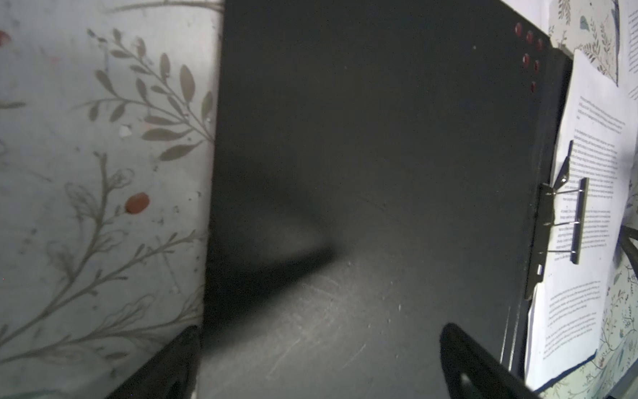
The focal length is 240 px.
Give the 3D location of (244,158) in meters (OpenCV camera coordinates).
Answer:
(-0.030, -0.015, 0.098)

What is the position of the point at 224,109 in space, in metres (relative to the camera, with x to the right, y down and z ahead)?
(-0.036, -0.032, 0.093)

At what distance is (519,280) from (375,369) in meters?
0.16

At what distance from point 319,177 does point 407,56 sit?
0.08 meters

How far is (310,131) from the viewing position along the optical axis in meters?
0.11

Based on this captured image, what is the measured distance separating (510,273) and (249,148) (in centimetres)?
22.4

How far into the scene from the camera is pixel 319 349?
0.12 meters

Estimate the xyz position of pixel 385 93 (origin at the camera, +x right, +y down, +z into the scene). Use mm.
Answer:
(34, -51, 125)

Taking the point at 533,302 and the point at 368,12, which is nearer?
the point at 368,12

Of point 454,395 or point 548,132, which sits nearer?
point 454,395

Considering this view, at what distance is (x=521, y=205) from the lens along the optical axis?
196mm

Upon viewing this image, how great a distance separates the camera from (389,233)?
13.4cm

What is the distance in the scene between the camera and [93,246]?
0.08 metres

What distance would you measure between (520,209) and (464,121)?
3.88 inches

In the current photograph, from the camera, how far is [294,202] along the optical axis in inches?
4.27

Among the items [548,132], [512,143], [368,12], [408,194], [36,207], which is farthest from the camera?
[548,132]

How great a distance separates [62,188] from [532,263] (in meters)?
0.31

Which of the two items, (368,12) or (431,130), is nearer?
(368,12)

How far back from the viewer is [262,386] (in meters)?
0.11

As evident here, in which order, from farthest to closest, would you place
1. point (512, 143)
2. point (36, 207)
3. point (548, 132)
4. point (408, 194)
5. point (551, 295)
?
point (551, 295), point (548, 132), point (512, 143), point (408, 194), point (36, 207)

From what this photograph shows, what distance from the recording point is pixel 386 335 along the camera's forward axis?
5.54 inches

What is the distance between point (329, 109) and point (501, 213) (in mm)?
159

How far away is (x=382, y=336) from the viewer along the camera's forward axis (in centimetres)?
13.9
